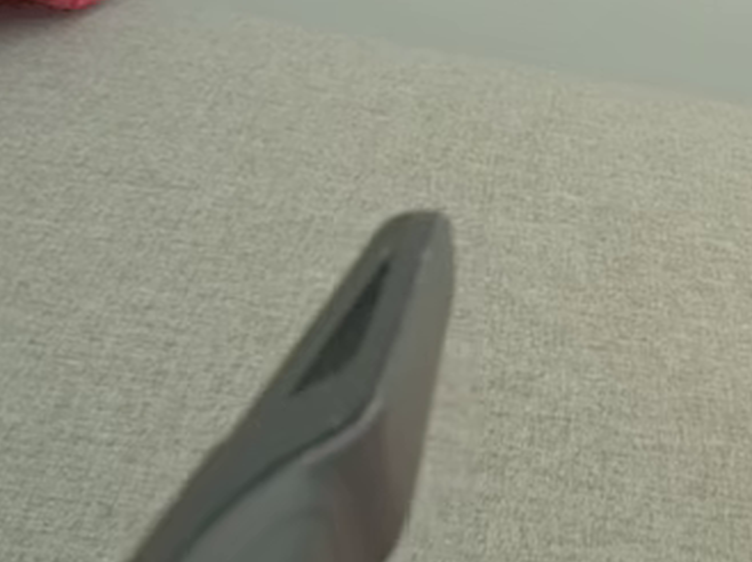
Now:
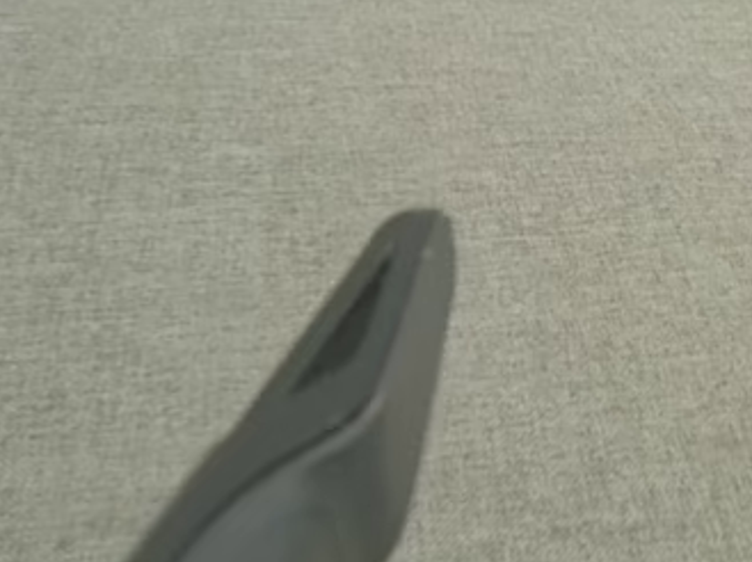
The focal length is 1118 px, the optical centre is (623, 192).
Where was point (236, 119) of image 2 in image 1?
[564, 177]
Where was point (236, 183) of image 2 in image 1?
[567, 215]
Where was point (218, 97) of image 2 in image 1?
[551, 161]
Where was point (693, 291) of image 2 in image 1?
out of view
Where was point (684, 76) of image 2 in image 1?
out of view
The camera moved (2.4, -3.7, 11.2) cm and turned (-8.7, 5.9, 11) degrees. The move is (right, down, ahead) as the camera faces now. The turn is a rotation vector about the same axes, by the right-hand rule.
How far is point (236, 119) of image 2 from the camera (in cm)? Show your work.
In image 1: (564, 177)
Lens distortion: small
With the camera's turn undone = (564, 177) rotated by (8.7, -5.9, -11) degrees = (428, 28)
Shift in x = 428 - 236 = 192 px
Pixels from centre = 428 - 623 = -195 px
Depth = (focal length · move right - pixels from centre · move ahead) / shift = (1118 · 2.4 - (-195) · 11.2) / 192 = (2683.2 - (-2184)) / 192 = 4867.2 / 192 = 25.3 cm
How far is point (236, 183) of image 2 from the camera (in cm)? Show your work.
In image 1: (567, 215)
Lens distortion: small
With the camera's turn undone = (567, 215) rotated by (8.7, -5.9, -11) degrees = (439, 66)
Shift in x = 439 - 236 = 203 px
Pixels from centre = 439 - 623 = -184 px
Depth = (focal length · move right - pixels from centre · move ahead) / shift = (1118 · 2.4 - (-184) · 11.2) / 203 = (2683.2 - (-2060.8)) / 203 = 4744 / 203 = 23.4 cm
